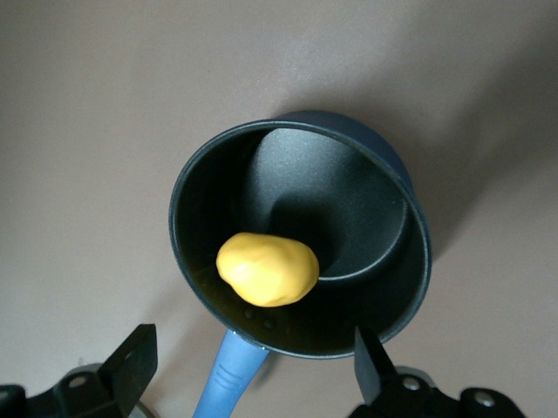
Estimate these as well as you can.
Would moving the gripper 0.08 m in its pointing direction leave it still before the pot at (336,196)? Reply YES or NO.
YES
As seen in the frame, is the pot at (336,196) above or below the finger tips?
In the frame, the pot at (336,196) is above the finger tips.
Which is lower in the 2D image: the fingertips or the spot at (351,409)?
In the 2D image, the spot at (351,409) appears lower than the fingertips.
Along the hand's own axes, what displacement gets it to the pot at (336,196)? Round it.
In the end effector's own frame, reaching the pot at (336,196) takes a move of 0.06 m to the right, 0.06 m up and 0.11 m forward.
